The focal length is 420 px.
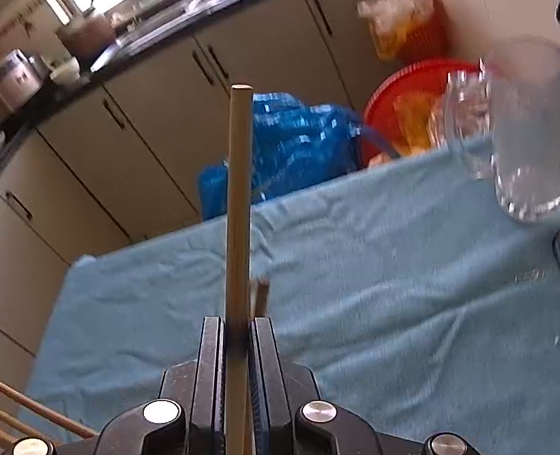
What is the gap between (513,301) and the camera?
1.006 feet

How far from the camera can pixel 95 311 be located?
1.651 feet

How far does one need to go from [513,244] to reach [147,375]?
1.247 ft

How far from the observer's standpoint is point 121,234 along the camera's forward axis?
175.8 centimetres

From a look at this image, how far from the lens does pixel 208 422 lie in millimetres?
76

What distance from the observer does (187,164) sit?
153.1 centimetres

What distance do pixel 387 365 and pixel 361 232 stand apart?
0.494ft

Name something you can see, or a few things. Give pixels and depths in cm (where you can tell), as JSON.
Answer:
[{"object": "glass mug", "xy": [528, 131]}, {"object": "pale chopstick", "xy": [239, 186]}, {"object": "blue cloth", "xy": [408, 282], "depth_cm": 36.3}]

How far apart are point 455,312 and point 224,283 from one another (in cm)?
24.5

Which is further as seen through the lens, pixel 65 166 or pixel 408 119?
pixel 65 166

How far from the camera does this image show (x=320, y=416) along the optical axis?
78mm

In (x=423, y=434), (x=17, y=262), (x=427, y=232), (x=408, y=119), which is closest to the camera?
(x=423, y=434)

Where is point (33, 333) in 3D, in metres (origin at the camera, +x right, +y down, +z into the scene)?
(-0.757, 0.339, 1.111)

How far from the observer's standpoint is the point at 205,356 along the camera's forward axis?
0.098 m

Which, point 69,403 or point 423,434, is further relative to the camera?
point 69,403

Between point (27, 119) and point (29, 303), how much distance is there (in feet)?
2.312

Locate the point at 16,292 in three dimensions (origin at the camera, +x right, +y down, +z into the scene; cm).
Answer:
(-80.4, 20.6, 109.2)

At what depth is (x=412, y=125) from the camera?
0.783 metres
